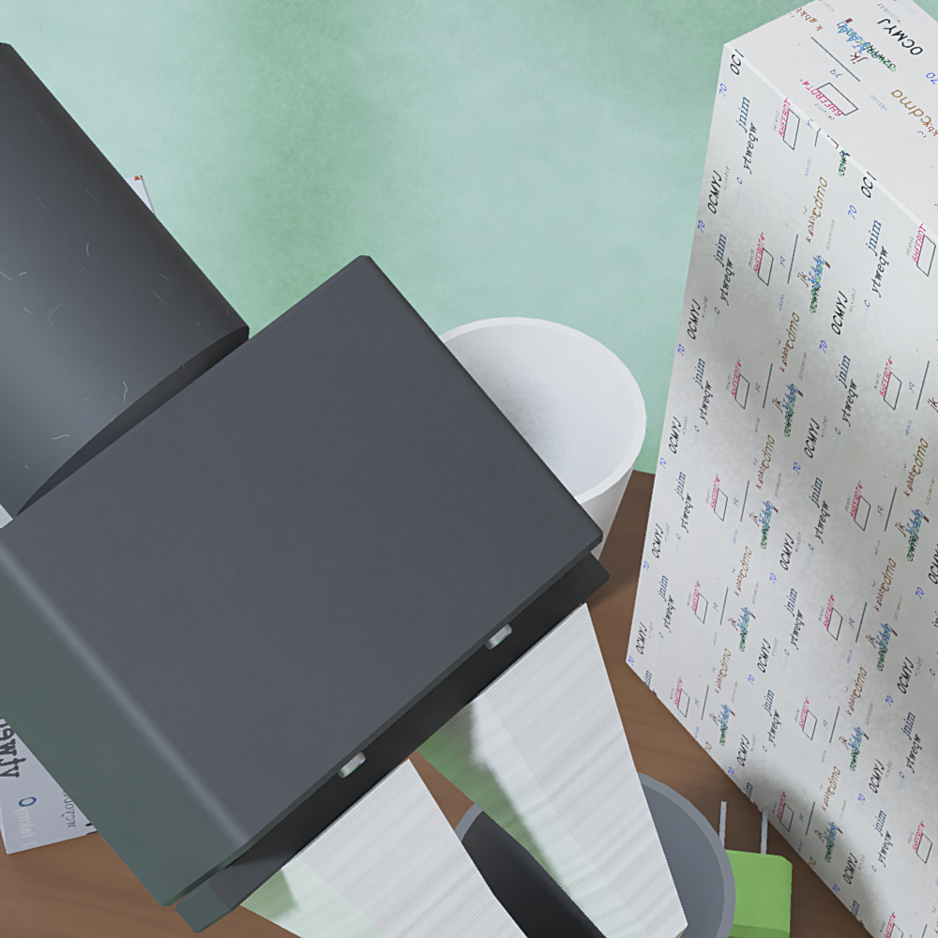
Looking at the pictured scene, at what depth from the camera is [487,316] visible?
149.4 cm

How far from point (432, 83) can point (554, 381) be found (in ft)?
1.482

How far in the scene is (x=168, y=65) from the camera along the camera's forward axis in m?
1.412

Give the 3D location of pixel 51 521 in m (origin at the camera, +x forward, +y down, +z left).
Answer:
(0.466, 0.008, 0.064)

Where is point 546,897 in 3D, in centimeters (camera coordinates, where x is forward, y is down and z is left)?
(86.1, 12.1, -2.2)

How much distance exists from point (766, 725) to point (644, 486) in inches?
5.20

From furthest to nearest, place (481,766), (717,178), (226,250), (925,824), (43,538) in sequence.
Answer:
1. (226,250)
2. (925,824)
3. (717,178)
4. (481,766)
5. (43,538)

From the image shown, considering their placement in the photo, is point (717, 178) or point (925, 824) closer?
point (717, 178)

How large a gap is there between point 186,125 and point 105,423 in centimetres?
97.7

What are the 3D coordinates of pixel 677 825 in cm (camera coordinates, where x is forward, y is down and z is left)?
(82.3, 9.6, -5.6)

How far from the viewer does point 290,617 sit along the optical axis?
0.475 meters

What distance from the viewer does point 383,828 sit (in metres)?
0.479

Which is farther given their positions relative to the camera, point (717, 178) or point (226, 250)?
point (226, 250)

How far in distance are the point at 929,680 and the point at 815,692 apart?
62mm

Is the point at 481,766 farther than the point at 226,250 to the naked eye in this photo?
No

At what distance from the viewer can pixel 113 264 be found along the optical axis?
0.484 m

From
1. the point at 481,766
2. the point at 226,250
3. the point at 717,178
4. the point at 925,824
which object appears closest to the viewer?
the point at 481,766

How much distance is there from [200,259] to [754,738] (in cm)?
66.0

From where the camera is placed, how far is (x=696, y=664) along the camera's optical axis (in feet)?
3.043

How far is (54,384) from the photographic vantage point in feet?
1.569

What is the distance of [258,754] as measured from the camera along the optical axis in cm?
46.6

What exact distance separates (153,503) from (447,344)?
18.51 inches

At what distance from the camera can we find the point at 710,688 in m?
0.927
